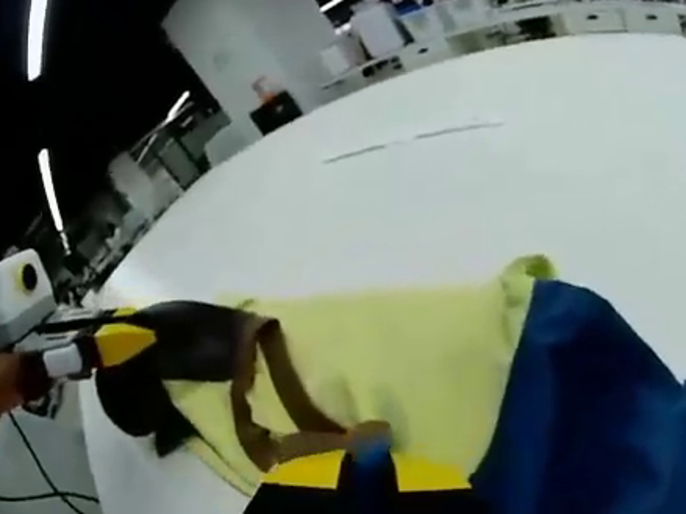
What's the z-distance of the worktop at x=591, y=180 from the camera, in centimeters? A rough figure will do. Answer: 19 centimeters
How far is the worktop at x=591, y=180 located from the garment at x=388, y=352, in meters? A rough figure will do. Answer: 0.19 meters
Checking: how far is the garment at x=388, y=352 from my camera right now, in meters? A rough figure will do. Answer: 0.16 meters
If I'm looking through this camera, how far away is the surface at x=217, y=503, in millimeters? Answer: 153 millimeters
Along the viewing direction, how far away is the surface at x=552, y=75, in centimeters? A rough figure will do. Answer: 38 centimeters
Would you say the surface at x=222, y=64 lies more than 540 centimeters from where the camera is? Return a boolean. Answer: false
